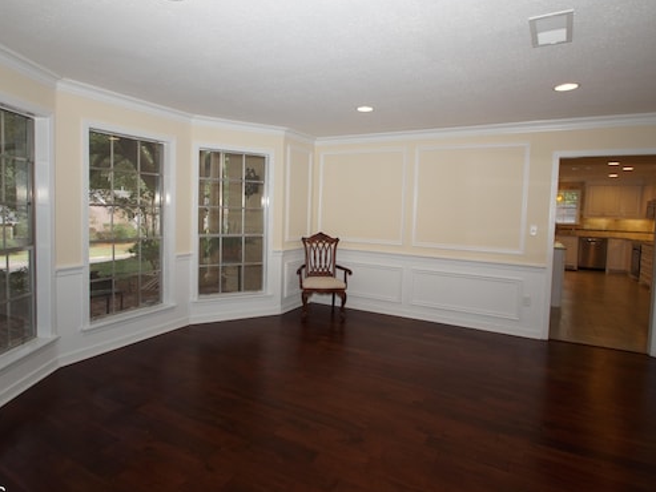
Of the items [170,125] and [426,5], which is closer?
[426,5]

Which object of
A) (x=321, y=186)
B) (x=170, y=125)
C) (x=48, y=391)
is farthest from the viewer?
(x=321, y=186)

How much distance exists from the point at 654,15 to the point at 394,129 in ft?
9.85

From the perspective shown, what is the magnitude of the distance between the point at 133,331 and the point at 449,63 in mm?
3779

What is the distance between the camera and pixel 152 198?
404 cm

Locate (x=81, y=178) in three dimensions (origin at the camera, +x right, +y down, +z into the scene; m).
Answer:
(-2.18, -0.60, 3.30)

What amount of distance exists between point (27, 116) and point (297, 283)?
139 inches

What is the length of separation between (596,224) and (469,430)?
9362 mm

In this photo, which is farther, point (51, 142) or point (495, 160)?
point (495, 160)

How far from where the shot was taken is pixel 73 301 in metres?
3.34

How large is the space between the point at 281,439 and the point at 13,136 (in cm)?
295

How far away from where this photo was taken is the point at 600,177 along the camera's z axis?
9.28 metres

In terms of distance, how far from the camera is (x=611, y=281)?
8.22 m

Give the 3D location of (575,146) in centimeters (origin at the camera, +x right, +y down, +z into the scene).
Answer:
(266, -107, 417)

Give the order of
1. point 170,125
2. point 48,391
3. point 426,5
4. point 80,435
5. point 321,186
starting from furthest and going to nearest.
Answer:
point 321,186
point 170,125
point 48,391
point 80,435
point 426,5

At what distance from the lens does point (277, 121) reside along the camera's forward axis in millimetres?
4451

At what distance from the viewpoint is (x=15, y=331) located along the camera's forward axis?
2934 millimetres

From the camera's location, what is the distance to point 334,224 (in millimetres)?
5565

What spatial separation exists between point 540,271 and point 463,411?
2.30m

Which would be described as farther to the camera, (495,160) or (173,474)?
(495,160)

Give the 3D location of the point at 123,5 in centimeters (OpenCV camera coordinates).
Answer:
(-106, -124, 191)

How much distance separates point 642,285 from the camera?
7.79m

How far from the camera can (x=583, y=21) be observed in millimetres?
2037
